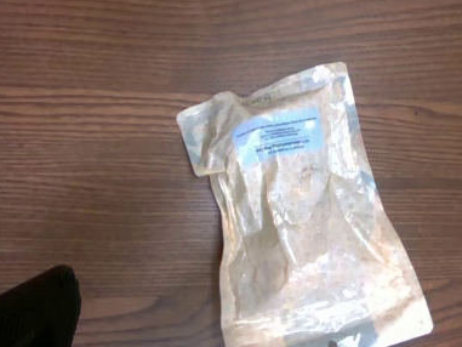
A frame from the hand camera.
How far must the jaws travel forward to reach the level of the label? 0.209 metres
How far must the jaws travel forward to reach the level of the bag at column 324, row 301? 0.146 metres
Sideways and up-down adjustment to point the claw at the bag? 0.034 metres to the right / 0.162 metres down
